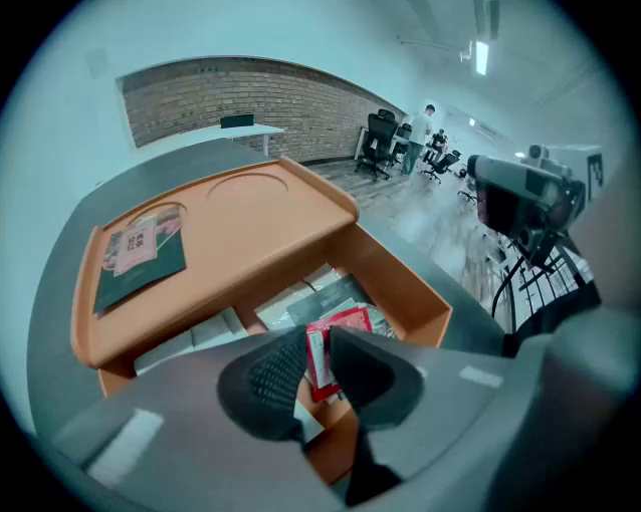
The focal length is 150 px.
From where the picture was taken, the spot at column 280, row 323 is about 0.12m away.
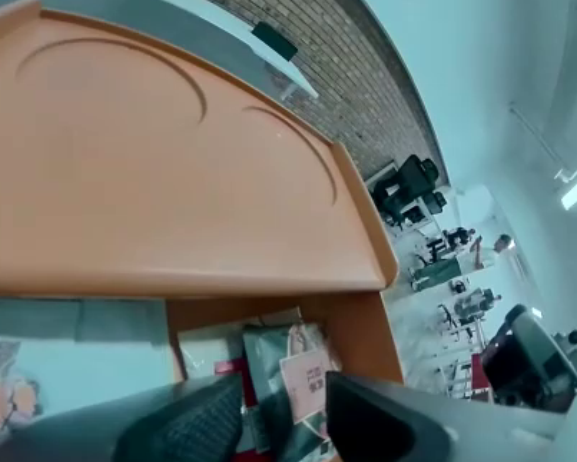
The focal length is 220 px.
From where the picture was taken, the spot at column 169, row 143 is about 0.07m away.
